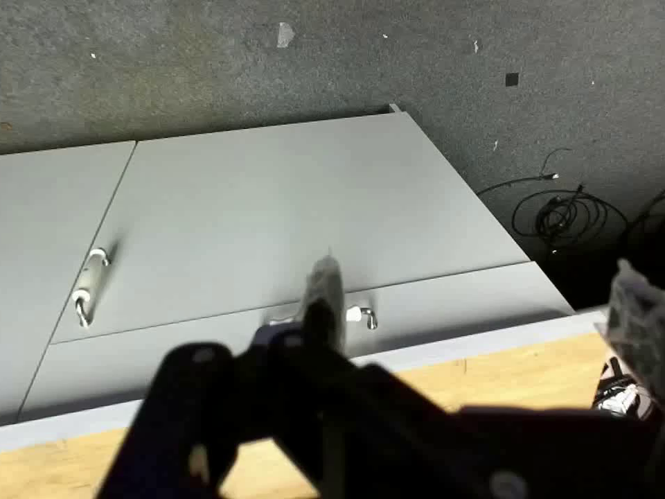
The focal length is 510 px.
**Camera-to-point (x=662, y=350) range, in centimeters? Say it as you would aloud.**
Thirteen centimetres.

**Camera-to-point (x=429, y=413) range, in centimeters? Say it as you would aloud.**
Eight centimetres.

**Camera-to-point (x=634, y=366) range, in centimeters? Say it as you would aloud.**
Fourteen centimetres.

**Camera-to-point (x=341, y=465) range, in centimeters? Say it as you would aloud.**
Ten centimetres.

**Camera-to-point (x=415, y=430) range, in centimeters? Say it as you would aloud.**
Eight centimetres.

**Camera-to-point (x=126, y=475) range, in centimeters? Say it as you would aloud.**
Eight centimetres.

